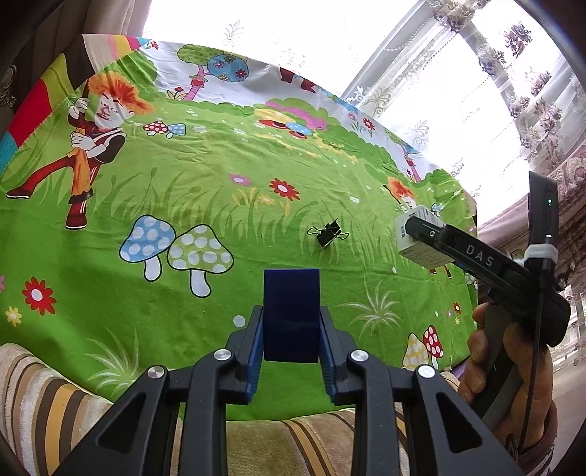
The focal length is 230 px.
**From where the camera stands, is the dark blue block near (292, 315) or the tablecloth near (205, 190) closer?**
dark blue block

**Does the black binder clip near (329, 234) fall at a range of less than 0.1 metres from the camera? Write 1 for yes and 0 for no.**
0

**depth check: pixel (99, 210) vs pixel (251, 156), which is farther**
pixel (251, 156)

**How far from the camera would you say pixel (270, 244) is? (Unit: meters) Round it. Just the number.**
0.23

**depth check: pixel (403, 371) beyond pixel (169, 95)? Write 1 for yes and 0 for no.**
0

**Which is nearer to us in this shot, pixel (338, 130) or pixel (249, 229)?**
pixel (249, 229)

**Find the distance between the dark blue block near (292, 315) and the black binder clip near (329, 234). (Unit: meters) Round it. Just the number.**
0.15

